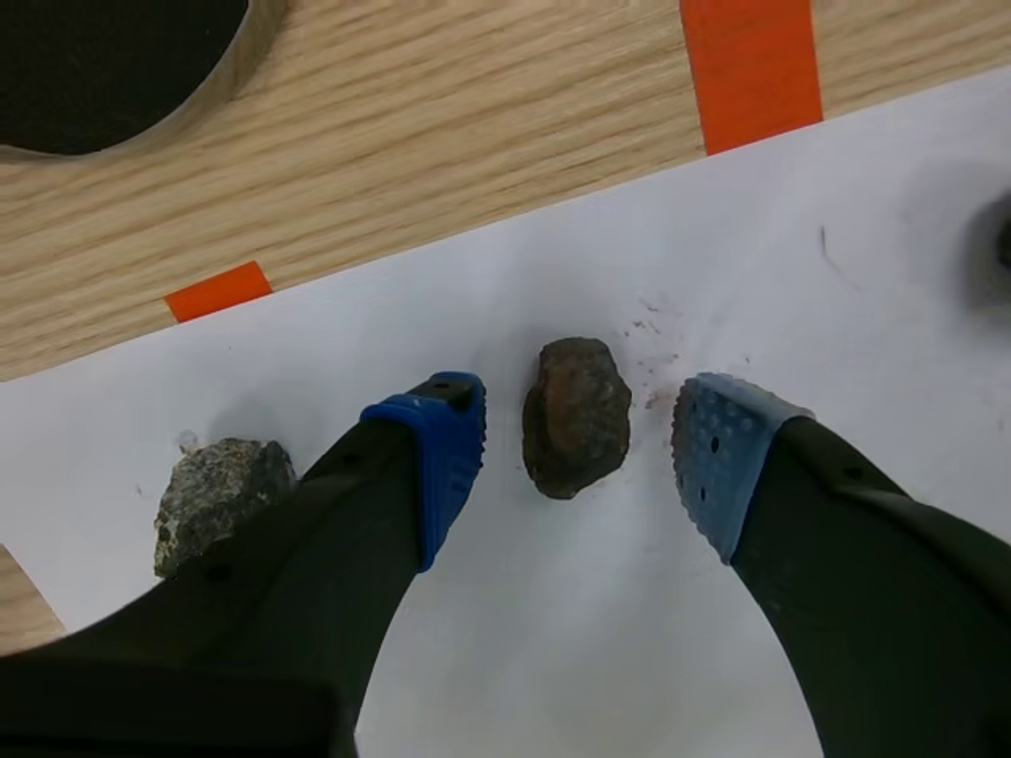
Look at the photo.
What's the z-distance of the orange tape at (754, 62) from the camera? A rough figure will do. 101 mm
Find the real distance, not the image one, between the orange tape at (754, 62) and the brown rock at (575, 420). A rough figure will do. 66 mm
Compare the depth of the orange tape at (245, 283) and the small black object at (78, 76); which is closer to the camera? the small black object
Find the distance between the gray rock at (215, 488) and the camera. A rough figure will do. 112 mm
